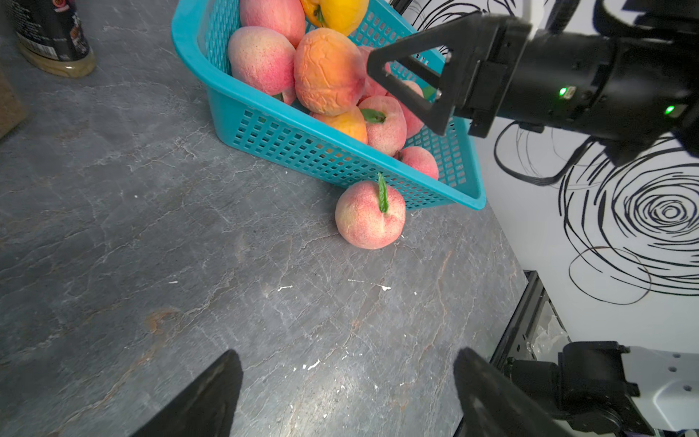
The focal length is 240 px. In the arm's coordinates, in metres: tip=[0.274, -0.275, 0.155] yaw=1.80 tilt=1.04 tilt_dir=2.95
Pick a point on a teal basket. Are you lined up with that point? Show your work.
Teal basket: pixel (258, 125)
Going straight down, the gripper lands at: (246, 350)
Gap right in the image ≈ -0.034 m (as if seen from straight overhead; perspective puts the point's pixel right of the landing spot)
Gap up in the image ≈ 0.162 m
Image right, in the arm's axes = (cos(yaw), sin(yaw)) = (cos(1.80), sin(1.80)) = (-0.227, 0.974)
Image up, in the arm's axes = (-sin(yaw), cos(yaw)) = (-0.974, -0.227)
Move = gap right × image right + gap up × image up = -0.034 × (-0.227, 0.974) + 0.162 × (-0.974, -0.227) = (-0.150, -0.070) m
Goal = tip + move = (0.274, -0.275) + (-0.150, -0.070) = (0.124, -0.345) m
Length of the move = √((-0.150)² + (-0.070)²) = 0.166 m
Lined up (within 0.02 m)? 0.166 ≥ 0.02, so no
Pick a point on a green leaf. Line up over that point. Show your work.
Green leaf: pixel (382, 181)
Going straight down, the gripper lands at: (246, 350)
Gap right in the image ≈ 0.093 m
Gap up in the image ≈ 0.150 m
Image right, in the arm's axes = (cos(yaw), sin(yaw)) = (cos(1.80), sin(1.80)) = (-0.227, 0.974)
Image up, in the arm's axes = (-sin(yaw), cos(yaw)) = (-0.974, -0.227)
Move = gap right × image right + gap up × image up = 0.093 × (-0.227, 0.974) + 0.150 × (-0.974, -0.227) = (-0.167, 0.057) m
Goal = tip + move = (0.274, -0.275) + (-0.167, 0.057) = (0.107, -0.218) m
Length of the move = √((-0.167)² + 0.057²) = 0.176 m
Lined up before moving (within 0.02 m)? 0.176 ≥ 0.02, so no
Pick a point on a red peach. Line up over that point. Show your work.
Red peach: pixel (370, 228)
Going straight down, the gripper lands at: (246, 350)
Gap right in the image ≈ 0.090 m
Gap up in the image ≈ 0.105 m
Image right, in the arm's axes = (cos(yaw), sin(yaw)) = (cos(1.80), sin(1.80)) = (-0.227, 0.974)
Image up, in the arm's axes = (-sin(yaw), cos(yaw)) = (-0.974, -0.227)
Move = gap right × image right + gap up × image up = 0.090 × (-0.227, 0.974) + 0.105 × (-0.974, -0.227) = (-0.123, 0.064) m
Goal = tip + move = (0.274, -0.275) + (-0.123, 0.064) = (0.151, -0.211) m
Length of the move = √((-0.123)² + 0.064²) = 0.139 m
Lined up before moving (within 0.02 m)? 0.139 ≥ 0.02, so no
